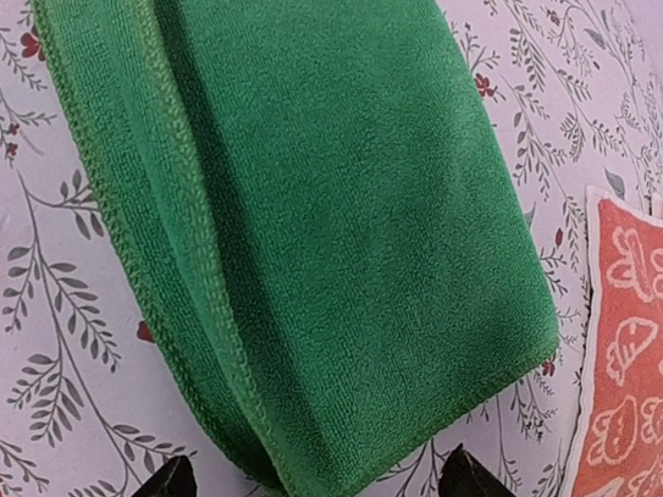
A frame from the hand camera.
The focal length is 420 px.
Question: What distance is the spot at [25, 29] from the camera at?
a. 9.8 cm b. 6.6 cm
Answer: a

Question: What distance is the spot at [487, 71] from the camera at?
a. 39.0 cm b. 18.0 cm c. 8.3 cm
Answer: b

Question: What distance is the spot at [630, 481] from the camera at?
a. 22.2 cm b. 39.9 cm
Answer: a

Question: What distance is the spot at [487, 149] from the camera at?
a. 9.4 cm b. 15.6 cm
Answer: b

